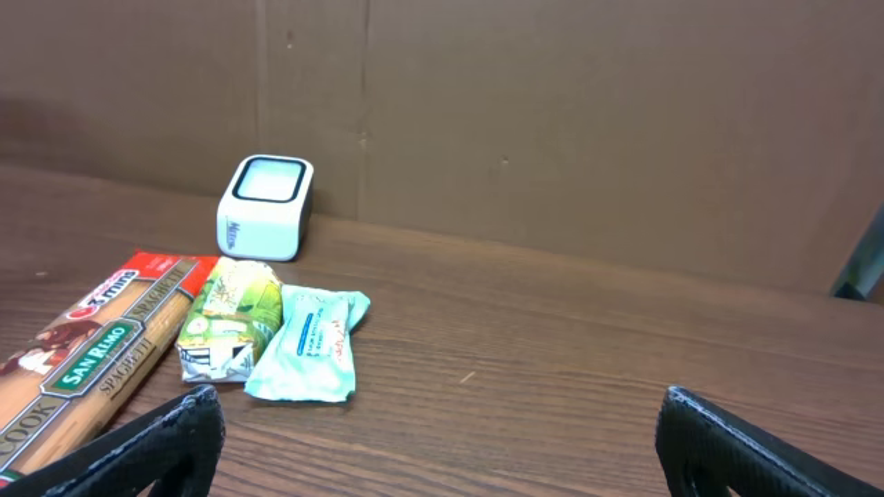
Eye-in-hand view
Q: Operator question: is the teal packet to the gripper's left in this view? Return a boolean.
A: true
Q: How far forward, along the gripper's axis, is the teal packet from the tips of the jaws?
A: 18.8 cm
